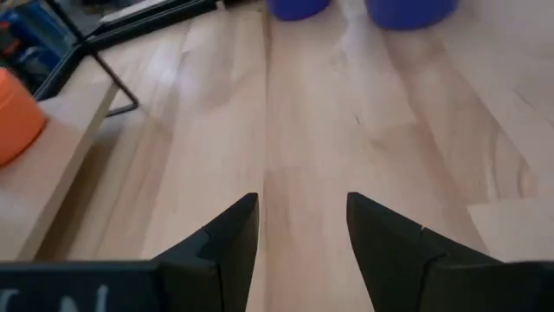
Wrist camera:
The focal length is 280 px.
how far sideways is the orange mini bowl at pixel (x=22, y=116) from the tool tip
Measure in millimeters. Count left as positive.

+298

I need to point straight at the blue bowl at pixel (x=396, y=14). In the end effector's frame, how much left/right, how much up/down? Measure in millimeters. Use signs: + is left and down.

(-114, -99)

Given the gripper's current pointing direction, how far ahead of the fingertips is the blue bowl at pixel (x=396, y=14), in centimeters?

23.3

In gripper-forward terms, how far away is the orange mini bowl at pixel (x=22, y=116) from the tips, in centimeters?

21.0

